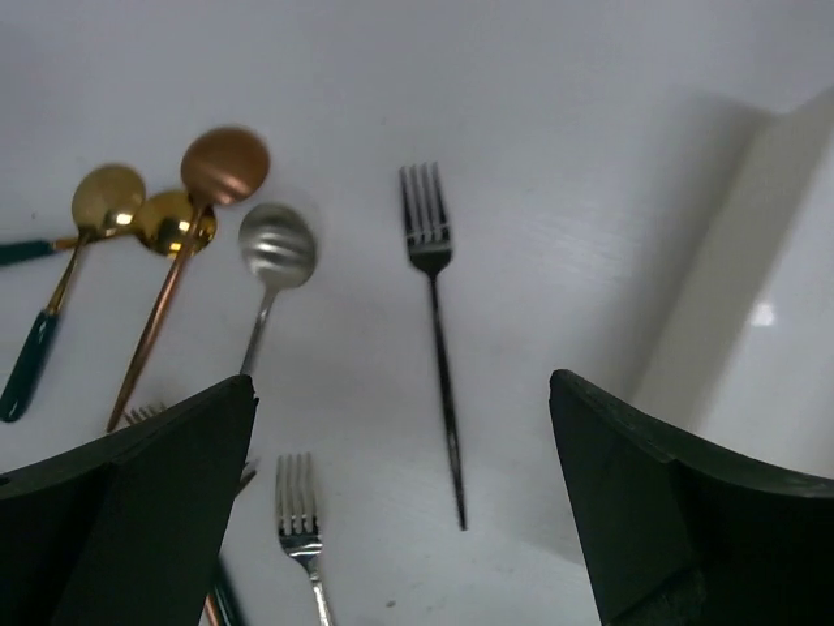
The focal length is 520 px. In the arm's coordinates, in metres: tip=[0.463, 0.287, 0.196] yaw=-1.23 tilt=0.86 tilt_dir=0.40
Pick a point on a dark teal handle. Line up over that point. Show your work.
Dark teal handle: at (21, 385)
Where the gripper would land: (433, 344)
Gap right in the picture ≈ -0.263 m
Gap up in the picture ≈ -0.023 m
Picture right, in the arm's axes = (cos(yaw), sin(yaw)) = (cos(-1.23), sin(-1.23)) = (0.334, -0.942)
Picture up, in the arm's axes = (-sin(yaw), cos(yaw)) = (0.942, 0.334)
Move = gap right × picture right + gap up × picture up = -0.263 × (0.334, -0.942) + (-0.023) × (0.942, 0.334) = (-0.110, 0.240) m
Target = tip + move = (0.463, 0.287) + (-0.110, 0.240) = (0.353, 0.527) m
Length of the move = √((-0.110)² + 0.240²) = 0.264 m
Already lined up (within 0.02 m)? 0.264 ≥ 0.02, so no
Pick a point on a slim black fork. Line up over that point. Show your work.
Slim black fork: at (424, 208)
Where the gripper would land: (433, 344)
Gap right in the picture ≈ -0.004 m
Gap up in the picture ≈ 0.080 m
Picture right, in the arm's axes = (cos(yaw), sin(yaw)) = (cos(-1.23), sin(-1.23)) = (0.334, -0.942)
Picture up, in the arm's axes = (-sin(yaw), cos(yaw)) = (0.942, 0.334)
Move = gap right × picture right + gap up × picture up = -0.004 × (0.334, -0.942) + 0.080 × (0.942, 0.334) = (0.074, 0.030) m
Target = tip + move = (0.463, 0.287) + (0.074, 0.030) = (0.537, 0.317) m
Length of the move = √(0.074² + 0.030²) = 0.080 m
Already lined up (within 0.02 m)? 0.080 ≥ 0.02, so no
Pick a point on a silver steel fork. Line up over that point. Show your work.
Silver steel fork: at (296, 511)
Where the gripper would land: (433, 344)
Gap right in the picture ≈ -0.087 m
Gap up in the picture ≈ -0.104 m
Picture right, in the arm's axes = (cos(yaw), sin(yaw)) = (cos(-1.23), sin(-1.23)) = (0.334, -0.942)
Picture up, in the arm's axes = (-sin(yaw), cos(yaw)) = (0.942, 0.334)
Move = gap right × picture right + gap up × picture up = -0.087 × (0.334, -0.942) + (-0.104) × (0.942, 0.334) = (-0.127, 0.047) m
Target = tip + move = (0.463, 0.287) + (-0.127, 0.047) = (0.336, 0.334) m
Length of the move = √((-0.127)² + 0.047²) = 0.135 m
Already lined up (within 0.02 m)? 0.135 ≥ 0.02, so no
